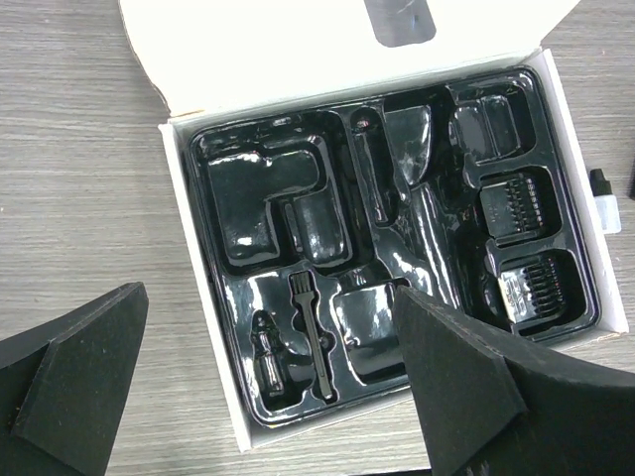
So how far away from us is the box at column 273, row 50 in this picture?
27.1 cm
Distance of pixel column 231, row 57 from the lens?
26.3 cm
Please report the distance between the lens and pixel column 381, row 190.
29.6 cm
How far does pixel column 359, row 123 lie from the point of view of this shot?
29.4 cm
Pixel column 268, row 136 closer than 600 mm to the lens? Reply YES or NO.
YES
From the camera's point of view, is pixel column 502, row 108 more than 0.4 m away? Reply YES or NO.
NO
